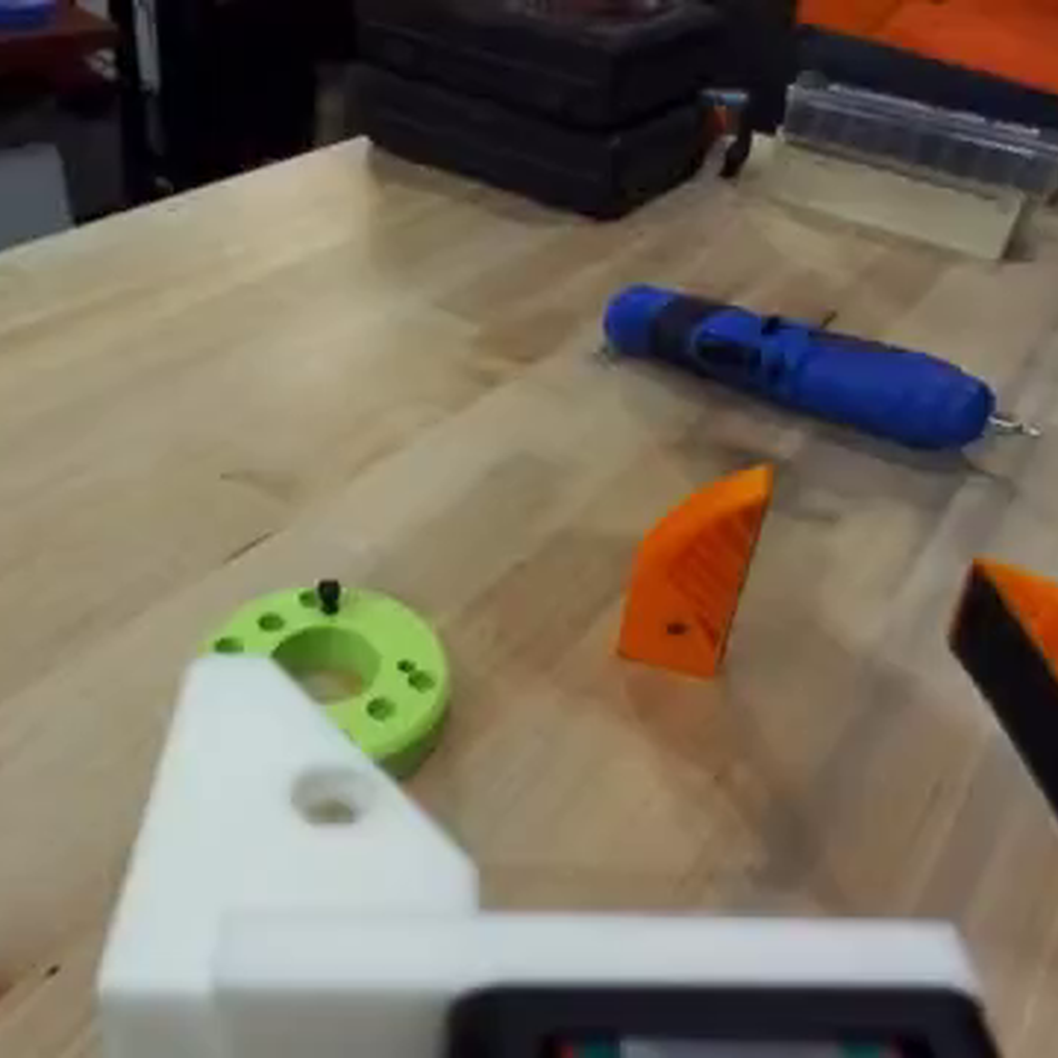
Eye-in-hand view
Operator: Edge to edge, how wide is the wedge @ (695,574)?
[A] 2.2 centimetres
[B] 1.3 centimetres
[C] 0.7 centimetres
[D] 3.9 centimetres
Robot: [D] 3.9 centimetres
Operator: Is the bare white holder @ (286,853) nearer the camera than the small dark screw @ (324,598), or is it the reverse?
[A] the bare white holder
[B] the small dark screw
Robot: [A] the bare white holder
Operator: What's the z-distance of the wedge @ (695,574) from the camera?
[A] 71.7 centimetres
[B] 38.6 centimetres
Robot: [B] 38.6 centimetres
